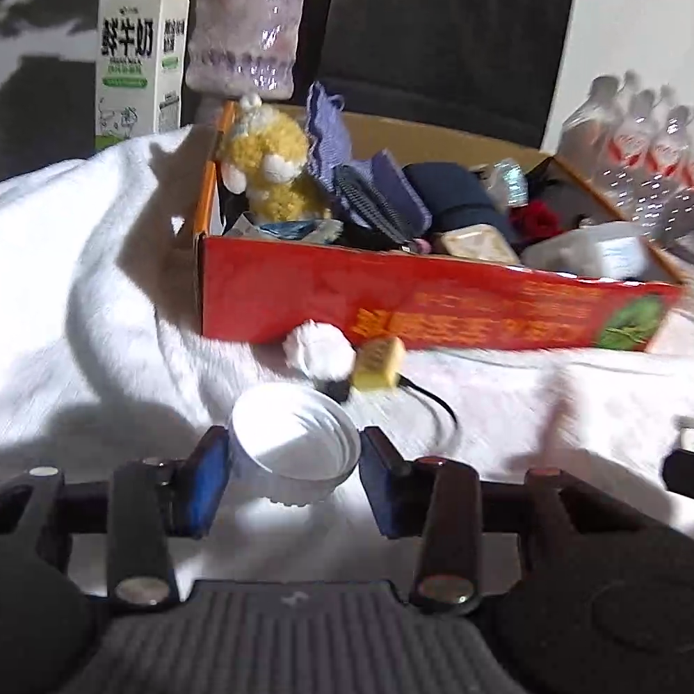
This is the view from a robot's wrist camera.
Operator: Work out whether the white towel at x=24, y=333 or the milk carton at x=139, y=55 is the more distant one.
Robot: The milk carton is further away.
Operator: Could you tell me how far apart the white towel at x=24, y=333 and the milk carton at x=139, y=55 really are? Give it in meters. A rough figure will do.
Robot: Around 0.31m.
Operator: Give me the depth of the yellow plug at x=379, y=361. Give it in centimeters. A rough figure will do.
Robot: The depth is 27cm.
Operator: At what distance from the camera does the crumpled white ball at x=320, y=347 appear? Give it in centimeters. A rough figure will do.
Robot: 27cm or so.
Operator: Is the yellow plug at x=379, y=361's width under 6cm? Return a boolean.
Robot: True
